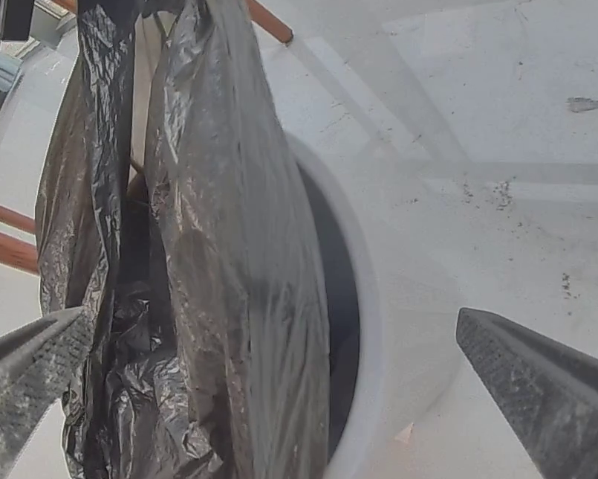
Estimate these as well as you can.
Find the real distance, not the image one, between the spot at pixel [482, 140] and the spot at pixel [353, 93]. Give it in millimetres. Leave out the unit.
179

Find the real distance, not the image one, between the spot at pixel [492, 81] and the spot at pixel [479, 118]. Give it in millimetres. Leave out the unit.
45

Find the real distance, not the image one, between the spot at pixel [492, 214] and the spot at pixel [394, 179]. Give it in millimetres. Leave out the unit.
110

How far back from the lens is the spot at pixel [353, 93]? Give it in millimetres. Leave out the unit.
461

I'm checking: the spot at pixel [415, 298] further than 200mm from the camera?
Yes.

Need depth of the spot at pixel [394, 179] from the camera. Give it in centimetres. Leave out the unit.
40.9

